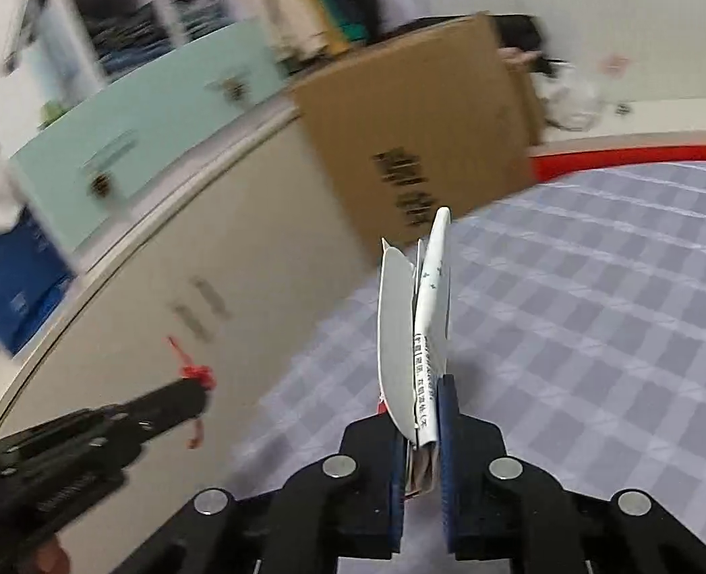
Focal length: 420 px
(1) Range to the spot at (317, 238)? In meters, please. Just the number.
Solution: 1.102
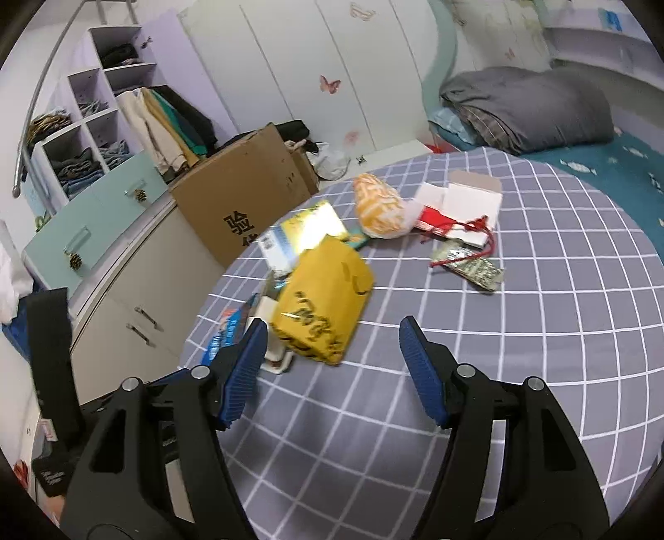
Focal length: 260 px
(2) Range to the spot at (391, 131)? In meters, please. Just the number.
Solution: 1.422
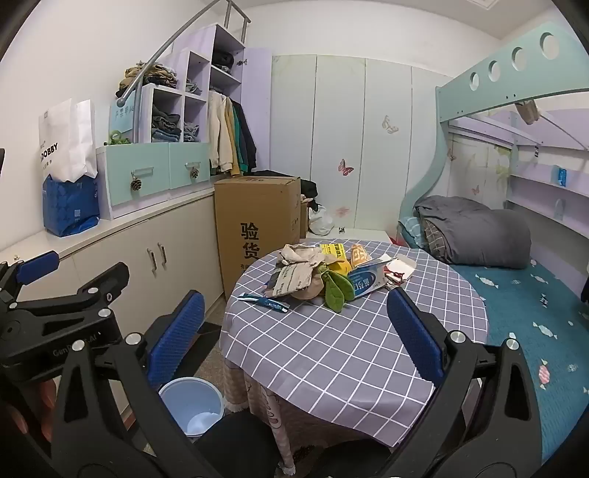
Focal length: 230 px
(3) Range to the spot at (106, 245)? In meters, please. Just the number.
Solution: 0.574
